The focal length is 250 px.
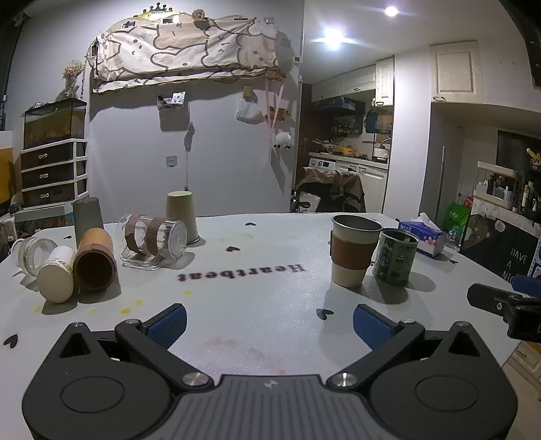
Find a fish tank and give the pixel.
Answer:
(55,125)

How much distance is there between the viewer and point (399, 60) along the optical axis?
1501 millimetres

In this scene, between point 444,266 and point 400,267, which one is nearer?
point 400,267

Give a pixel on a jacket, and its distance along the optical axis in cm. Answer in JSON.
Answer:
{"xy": [333, 189], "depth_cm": 141.2}

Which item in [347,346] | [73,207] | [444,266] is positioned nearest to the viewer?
[347,346]

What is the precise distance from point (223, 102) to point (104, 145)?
0.64 metres

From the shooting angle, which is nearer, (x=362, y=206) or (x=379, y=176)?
(x=362, y=206)

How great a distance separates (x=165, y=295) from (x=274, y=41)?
1296 mm

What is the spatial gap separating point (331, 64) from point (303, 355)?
288.6 cm

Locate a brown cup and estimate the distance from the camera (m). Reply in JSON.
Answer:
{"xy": [95, 260], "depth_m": 0.337}

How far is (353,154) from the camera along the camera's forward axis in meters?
2.83

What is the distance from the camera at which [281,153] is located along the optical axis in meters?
1.29

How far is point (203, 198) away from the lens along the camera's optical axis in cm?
125.8

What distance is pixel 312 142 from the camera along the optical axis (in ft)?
11.08

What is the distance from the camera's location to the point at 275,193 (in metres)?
1.37

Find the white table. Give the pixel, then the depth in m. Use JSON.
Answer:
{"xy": [264, 304], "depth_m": 0.338}

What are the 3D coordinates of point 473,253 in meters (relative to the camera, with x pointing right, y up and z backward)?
(1.381, -0.042, -1.301)

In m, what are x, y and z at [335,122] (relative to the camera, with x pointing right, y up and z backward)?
(0.959, 1.840, -3.298)

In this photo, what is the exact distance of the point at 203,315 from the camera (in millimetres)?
307

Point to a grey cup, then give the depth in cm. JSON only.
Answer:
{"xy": [87, 216], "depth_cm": 40.0}

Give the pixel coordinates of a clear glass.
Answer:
(32,250)

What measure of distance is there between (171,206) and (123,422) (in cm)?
49.1

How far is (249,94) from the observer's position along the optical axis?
1.11m
